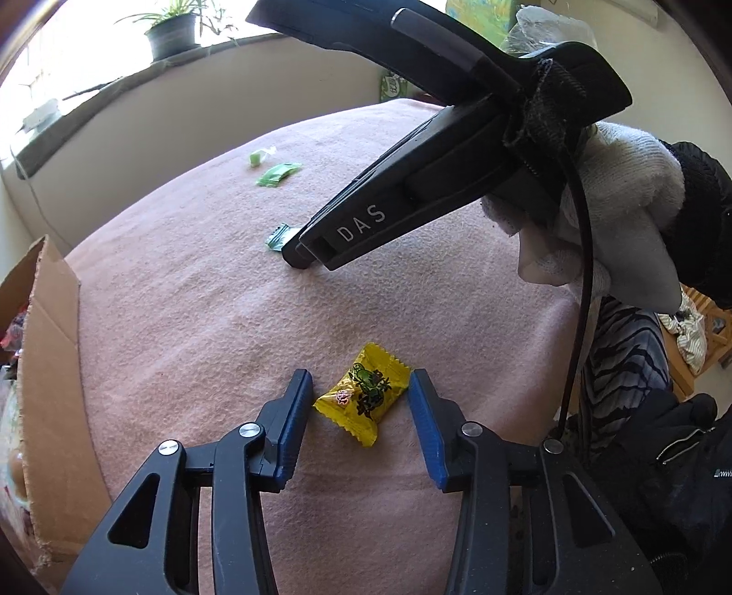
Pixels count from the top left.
For the yellow candy at (364, 398) versus the pink blanket at (192, 321), the deeper object is the pink blanket.
For the spot at (191, 221) versus the spot at (553, 125), the deeper object is the spot at (191, 221).
For the spot at (246, 191) versus the spot at (149, 357), the deeper object is the spot at (246, 191).
For the spot at (354, 390) versus the spot at (146, 262), the deeper object is the spot at (146, 262).
The photo places the spot at (193, 120) at a depth of 0.477 metres.
The yellow candy at (364, 398) lies at a distance from the pink blanket at (192, 321) of about 0.109 metres.
